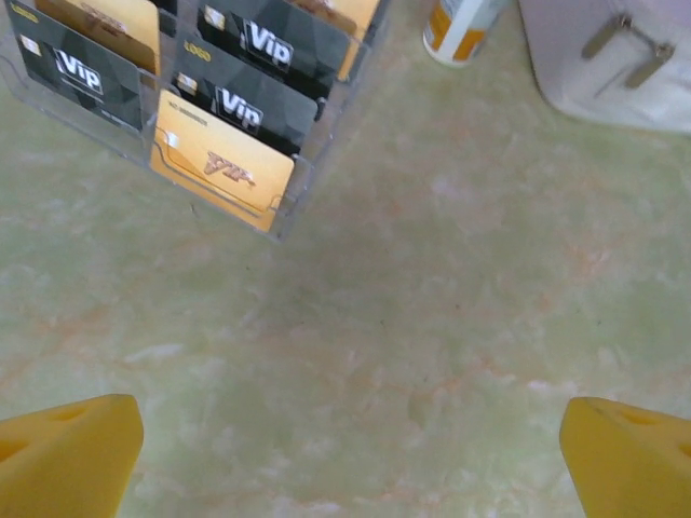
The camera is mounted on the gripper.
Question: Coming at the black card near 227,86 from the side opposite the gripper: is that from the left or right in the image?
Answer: Left

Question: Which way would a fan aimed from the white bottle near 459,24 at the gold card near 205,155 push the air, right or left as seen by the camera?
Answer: Left

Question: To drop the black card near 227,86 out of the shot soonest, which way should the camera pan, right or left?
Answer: Right

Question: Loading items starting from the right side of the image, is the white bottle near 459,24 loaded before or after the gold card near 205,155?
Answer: Before

